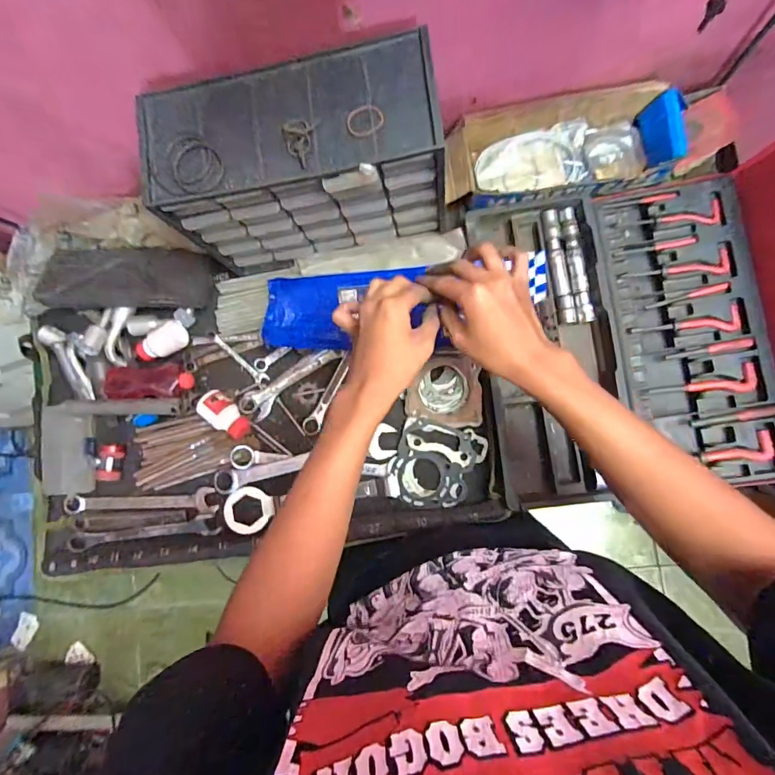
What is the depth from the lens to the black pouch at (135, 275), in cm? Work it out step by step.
Edges: (38, 280), (215, 280)
Physical span across the line of sight ≈ 24.6 cm
Span in the image = 215 - 38 = 177 px
Focal length ≈ 440 px
Depth = focal length * physical span / span in the image = 440 * 24.6 / 177 = 61.2 cm
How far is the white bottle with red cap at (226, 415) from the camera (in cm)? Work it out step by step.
Edges: (202, 396), (246, 435)
Physical span across the line of sight ≈ 8.0 cm
Span in the image = sqrt((246 - 202)^2 + (435 - 396)^2) = 59 px
Depth = focal length * physical span / span in the image = 440 * 8.0 / 59 = 59.7 cm
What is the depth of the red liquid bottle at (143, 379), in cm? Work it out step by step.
Edges: (103, 384), (195, 379)
Physical span across the line of sight ≈ 13.1 cm
Span in the image = sqrt((195 - 103)^2 + (384 - 379)^2) = 92 px
Depth = focal length * physical span / span in the image = 440 * 13.1 / 92 = 62.7 cm
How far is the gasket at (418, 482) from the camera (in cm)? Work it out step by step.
Edges: (385, 482), (466, 482)
Physical span across the line of sight ≈ 10.7 cm
Span in the image = 466 - 385 = 81 px
Depth = focal length * physical span / span in the image = 440 * 10.7 / 81 = 58.1 cm
